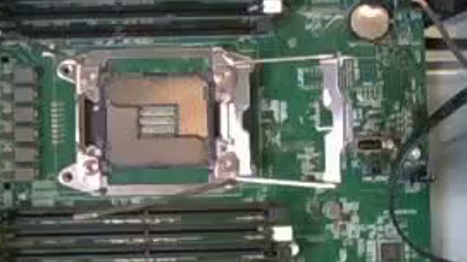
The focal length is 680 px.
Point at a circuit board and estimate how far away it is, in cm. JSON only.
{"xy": [71, 116], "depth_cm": 35.8}
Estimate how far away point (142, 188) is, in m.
0.356
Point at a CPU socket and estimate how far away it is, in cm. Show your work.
Pixel: (162, 131)
Endpoints: (77, 122), (246, 119)
Size in pixels = sqrt((246 - 77)**2 + (122 - 119)**2) = 169 px
Actual size ~ 8.8 cm
Distance = focal length * actual size / size in pixels = 680 * 8.8 / 169 = 35.4 cm
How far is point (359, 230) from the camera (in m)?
0.356
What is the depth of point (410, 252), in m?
0.355
